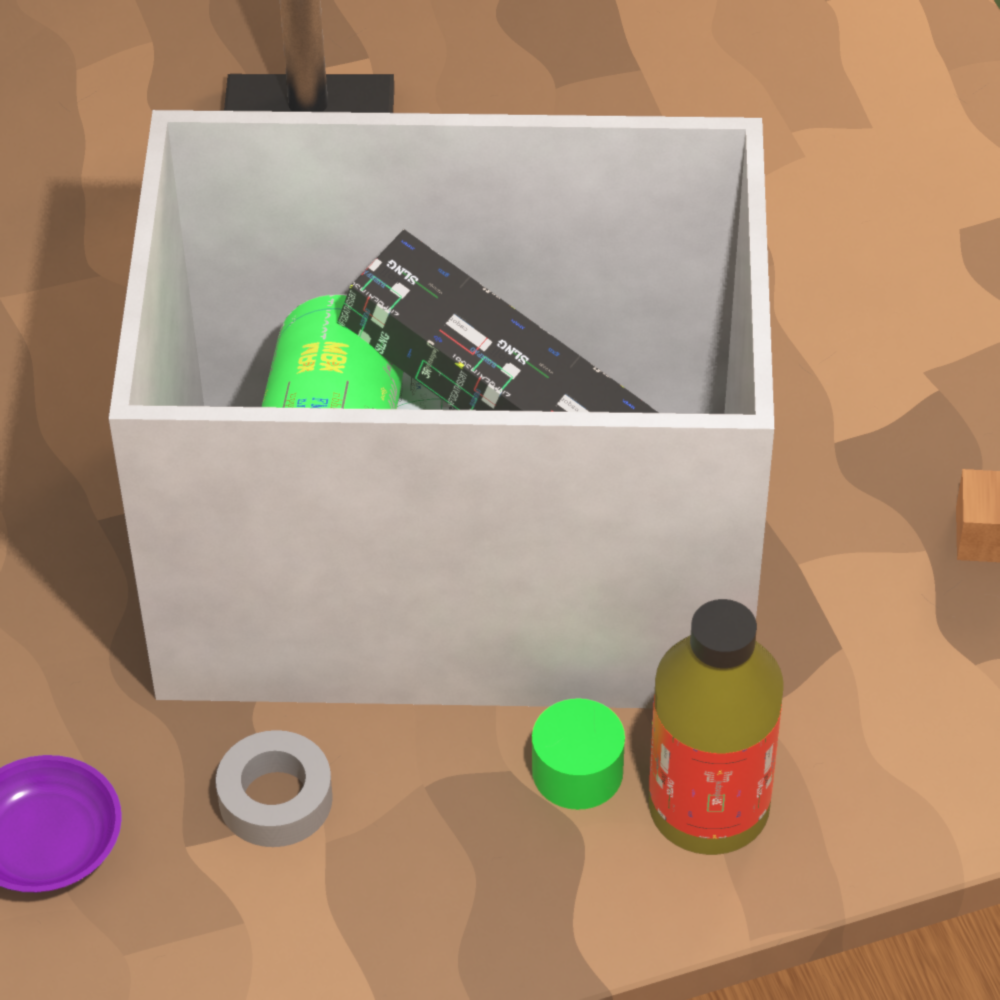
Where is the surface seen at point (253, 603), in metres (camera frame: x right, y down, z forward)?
(-0.120, 0.050, 1.471)

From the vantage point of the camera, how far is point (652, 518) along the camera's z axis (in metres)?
1.411

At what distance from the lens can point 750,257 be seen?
142.5cm

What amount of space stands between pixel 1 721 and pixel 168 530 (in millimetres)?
170

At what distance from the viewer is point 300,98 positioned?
1.770 metres

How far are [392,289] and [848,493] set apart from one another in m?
0.292

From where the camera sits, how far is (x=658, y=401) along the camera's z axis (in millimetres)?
1639

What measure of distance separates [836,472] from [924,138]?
265mm

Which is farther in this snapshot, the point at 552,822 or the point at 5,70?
the point at 5,70

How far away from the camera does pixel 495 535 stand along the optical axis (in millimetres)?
1424

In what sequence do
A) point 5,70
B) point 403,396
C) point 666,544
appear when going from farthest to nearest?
point 5,70, point 403,396, point 666,544

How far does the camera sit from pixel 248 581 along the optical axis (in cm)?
145.7

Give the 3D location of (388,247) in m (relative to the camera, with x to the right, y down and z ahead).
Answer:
(-0.055, -0.125, 1.496)

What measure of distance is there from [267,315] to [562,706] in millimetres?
270

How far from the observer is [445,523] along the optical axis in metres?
1.418

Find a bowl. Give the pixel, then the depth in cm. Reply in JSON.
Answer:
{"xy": [54, 822], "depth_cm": 148.6}

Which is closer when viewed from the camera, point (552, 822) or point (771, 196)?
point (552, 822)

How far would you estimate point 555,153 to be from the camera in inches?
58.89

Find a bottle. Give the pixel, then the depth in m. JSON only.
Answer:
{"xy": [715, 733], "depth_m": 1.396}
